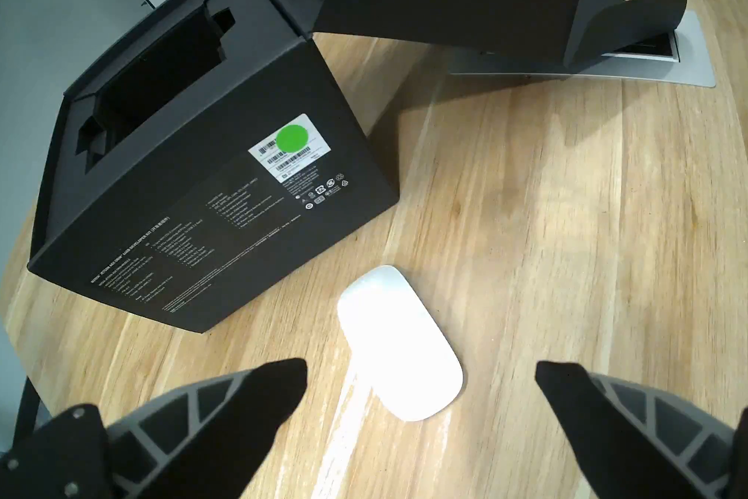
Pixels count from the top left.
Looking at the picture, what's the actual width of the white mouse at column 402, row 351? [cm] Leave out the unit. 6.3
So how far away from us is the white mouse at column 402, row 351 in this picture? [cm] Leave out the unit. 24.4
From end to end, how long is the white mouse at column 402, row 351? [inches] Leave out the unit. 4.4
